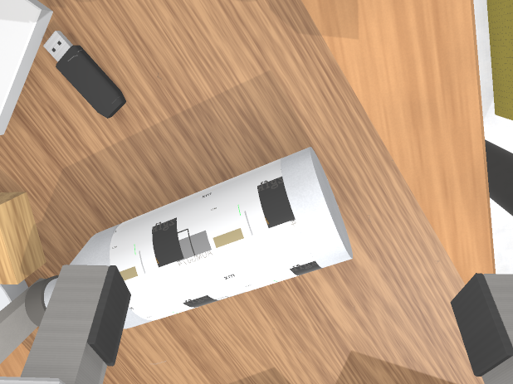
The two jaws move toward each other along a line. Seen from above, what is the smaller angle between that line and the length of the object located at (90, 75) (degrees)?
48°
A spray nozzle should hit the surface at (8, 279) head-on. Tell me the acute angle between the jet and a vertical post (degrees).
0°
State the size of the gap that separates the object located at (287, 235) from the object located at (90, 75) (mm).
58mm
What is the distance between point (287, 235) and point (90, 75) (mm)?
139mm
